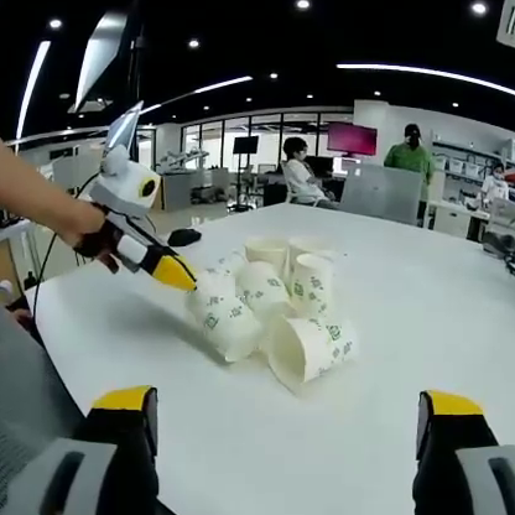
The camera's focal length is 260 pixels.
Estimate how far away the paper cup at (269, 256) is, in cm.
39.0
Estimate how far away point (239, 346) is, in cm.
26.9
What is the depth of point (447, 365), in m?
0.275
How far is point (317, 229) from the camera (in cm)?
86.3
